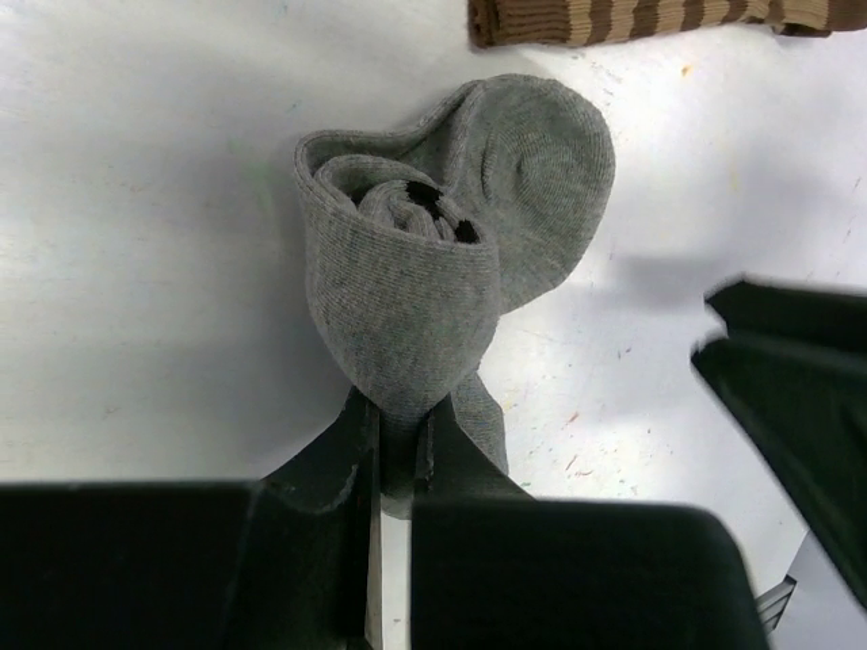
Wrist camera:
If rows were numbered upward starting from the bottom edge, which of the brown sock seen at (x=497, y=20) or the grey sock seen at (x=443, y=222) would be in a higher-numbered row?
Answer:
the brown sock
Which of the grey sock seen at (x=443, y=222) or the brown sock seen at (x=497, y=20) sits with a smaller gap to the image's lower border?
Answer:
the grey sock
